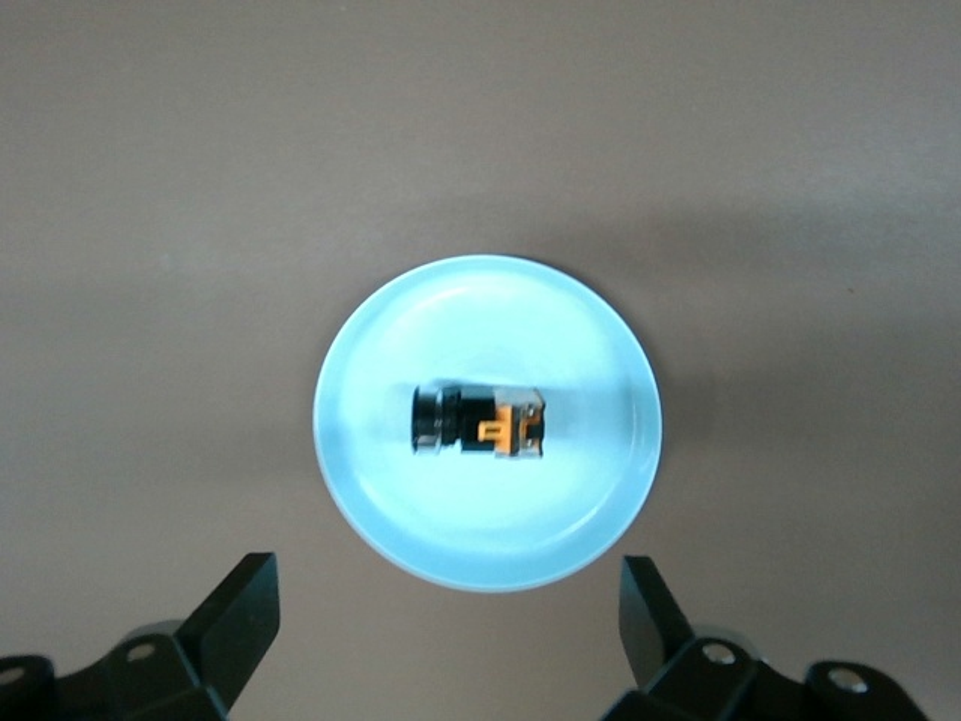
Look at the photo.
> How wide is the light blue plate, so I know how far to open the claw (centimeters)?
roughly 18.5 centimeters
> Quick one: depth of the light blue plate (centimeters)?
It's roughly 33.5 centimeters from the lens.
